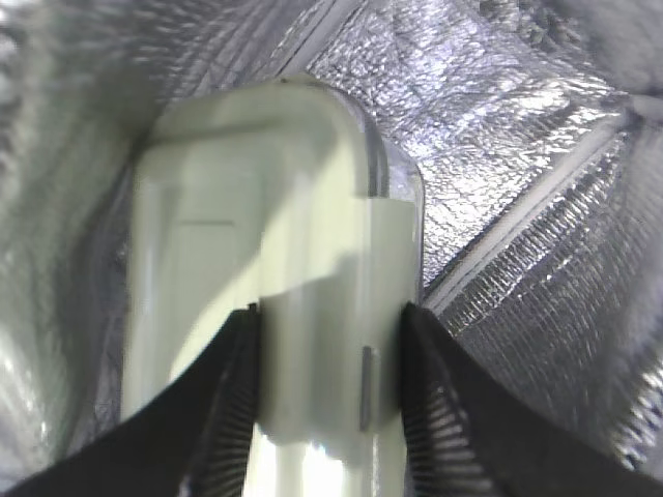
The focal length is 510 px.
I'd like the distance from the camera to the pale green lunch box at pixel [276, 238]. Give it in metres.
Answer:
0.11 metres
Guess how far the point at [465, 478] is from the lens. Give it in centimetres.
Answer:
6 centimetres
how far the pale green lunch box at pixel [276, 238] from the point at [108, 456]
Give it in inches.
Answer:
2 inches
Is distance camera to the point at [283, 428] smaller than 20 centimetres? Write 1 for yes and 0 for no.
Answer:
1
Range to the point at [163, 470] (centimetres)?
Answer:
6 centimetres
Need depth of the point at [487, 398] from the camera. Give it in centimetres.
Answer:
8 centimetres
